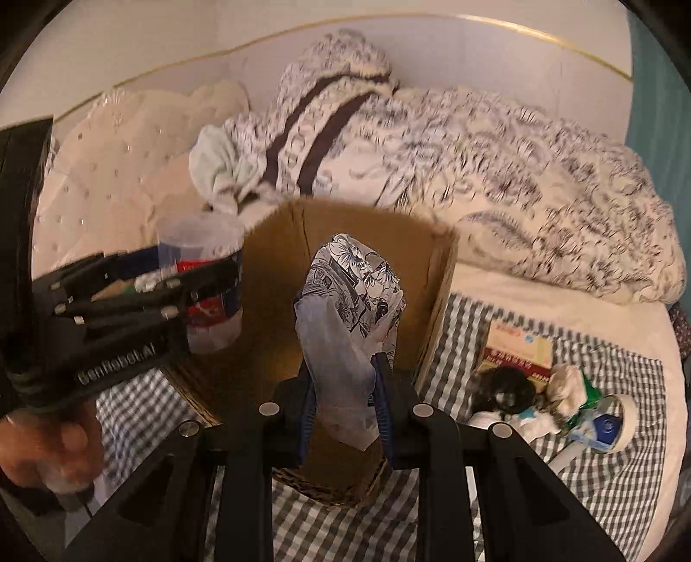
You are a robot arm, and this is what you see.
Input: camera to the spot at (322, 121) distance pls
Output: 42.3 centimetres
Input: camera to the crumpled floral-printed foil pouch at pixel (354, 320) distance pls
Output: 12.0 centimetres
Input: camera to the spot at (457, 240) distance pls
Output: 25.5 centimetres
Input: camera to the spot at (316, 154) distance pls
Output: 43.9 centimetres
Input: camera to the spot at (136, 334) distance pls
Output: 7.2 centimetres
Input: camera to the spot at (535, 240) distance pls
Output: 35.1 centimetres
